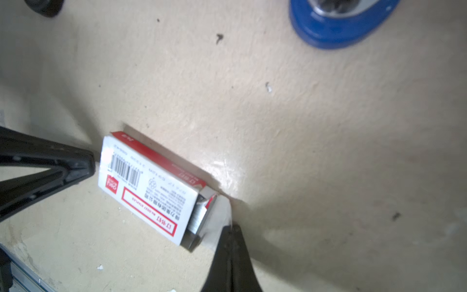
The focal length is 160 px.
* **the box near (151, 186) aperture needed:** 4.0 centimetres
